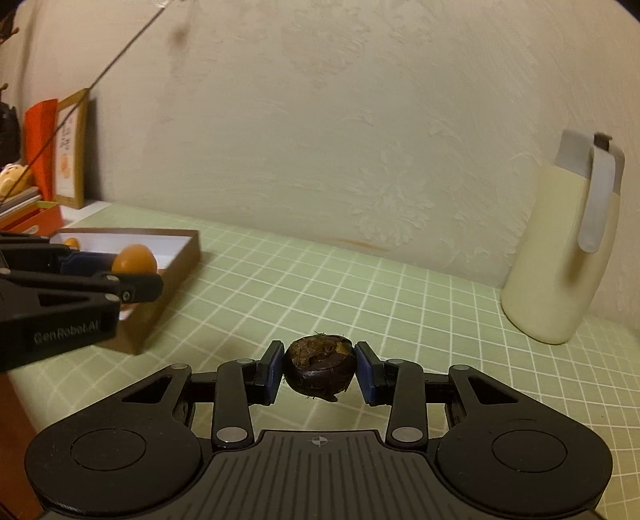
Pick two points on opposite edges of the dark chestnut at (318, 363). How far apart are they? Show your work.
Real size: about 3.0 cm
Opposite edges: (310, 396), (327, 334)
Size in the image = sqrt((327 - 310)^2 + (396 - 334)^2) = 64 px
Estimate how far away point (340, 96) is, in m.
0.394
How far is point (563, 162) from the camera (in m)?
0.250
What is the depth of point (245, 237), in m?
0.496
